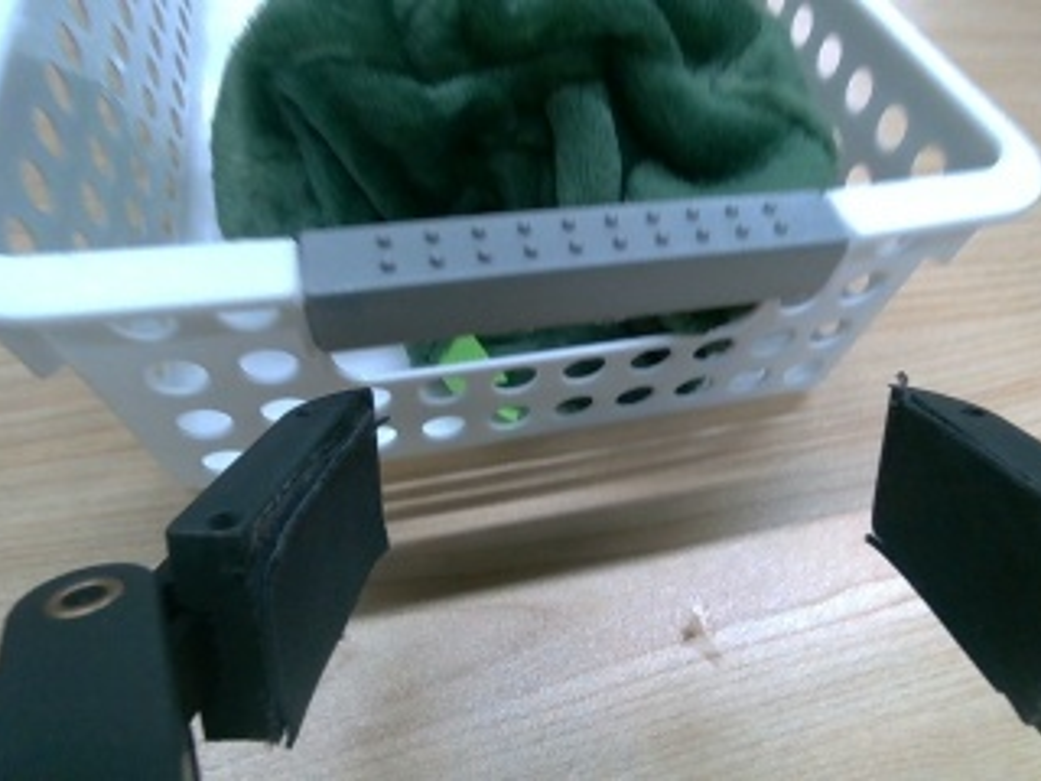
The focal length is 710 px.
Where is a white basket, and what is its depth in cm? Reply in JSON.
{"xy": [209, 307], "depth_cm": 9.0}
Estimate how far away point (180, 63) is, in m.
0.21
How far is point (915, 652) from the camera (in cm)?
14.7
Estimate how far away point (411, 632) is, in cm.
13.9
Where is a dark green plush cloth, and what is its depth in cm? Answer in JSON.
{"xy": [411, 109], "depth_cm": 13.6}
